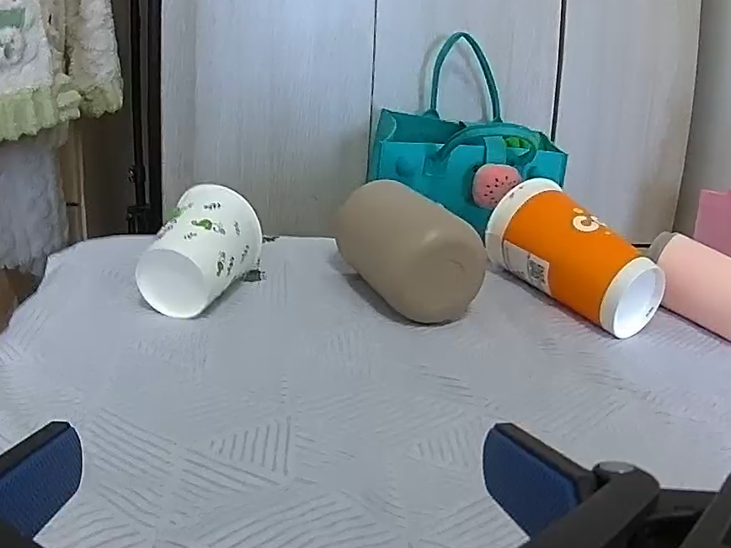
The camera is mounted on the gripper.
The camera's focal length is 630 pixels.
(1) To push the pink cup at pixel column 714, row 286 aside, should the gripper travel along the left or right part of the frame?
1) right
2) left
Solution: 1
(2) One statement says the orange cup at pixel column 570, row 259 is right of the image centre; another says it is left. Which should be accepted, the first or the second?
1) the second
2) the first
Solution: 2
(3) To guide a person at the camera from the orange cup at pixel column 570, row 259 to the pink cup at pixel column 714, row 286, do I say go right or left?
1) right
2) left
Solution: 1
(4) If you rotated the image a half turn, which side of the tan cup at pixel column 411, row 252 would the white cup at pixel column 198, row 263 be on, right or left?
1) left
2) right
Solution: 2
